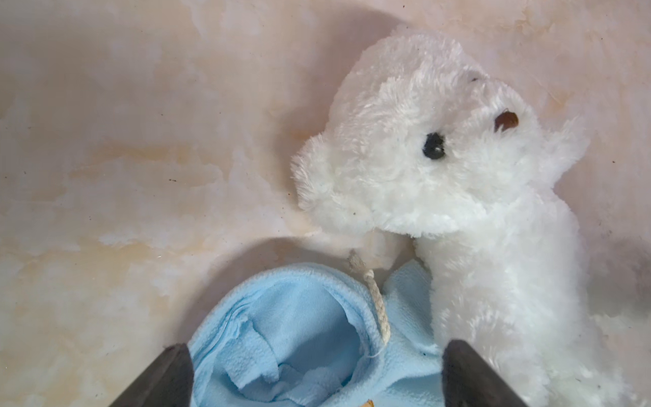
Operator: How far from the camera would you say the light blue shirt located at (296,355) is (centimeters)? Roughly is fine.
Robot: 21 cm
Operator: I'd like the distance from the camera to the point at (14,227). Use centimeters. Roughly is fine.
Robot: 16 cm
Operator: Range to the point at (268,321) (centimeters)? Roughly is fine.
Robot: 20 cm
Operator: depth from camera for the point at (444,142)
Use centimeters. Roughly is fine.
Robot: 18 cm
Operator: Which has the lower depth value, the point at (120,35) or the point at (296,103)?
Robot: The point at (120,35)
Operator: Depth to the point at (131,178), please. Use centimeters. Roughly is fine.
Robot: 18 cm
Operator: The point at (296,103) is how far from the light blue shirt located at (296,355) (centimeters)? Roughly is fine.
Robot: 15 cm
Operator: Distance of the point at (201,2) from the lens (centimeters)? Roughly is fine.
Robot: 21 cm
